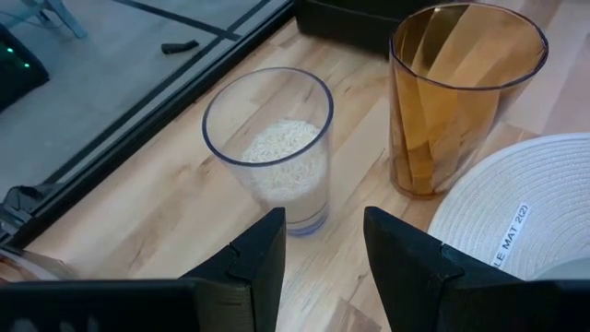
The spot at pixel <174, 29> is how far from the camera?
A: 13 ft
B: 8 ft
B: 8 ft
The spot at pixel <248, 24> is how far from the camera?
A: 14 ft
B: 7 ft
B: 7 ft
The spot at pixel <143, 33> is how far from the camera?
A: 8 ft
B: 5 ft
A: 8 ft
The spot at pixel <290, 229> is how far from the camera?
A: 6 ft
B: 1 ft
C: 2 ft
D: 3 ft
B: 1 ft
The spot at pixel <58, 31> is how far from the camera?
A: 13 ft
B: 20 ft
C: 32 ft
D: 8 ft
D: 8 ft
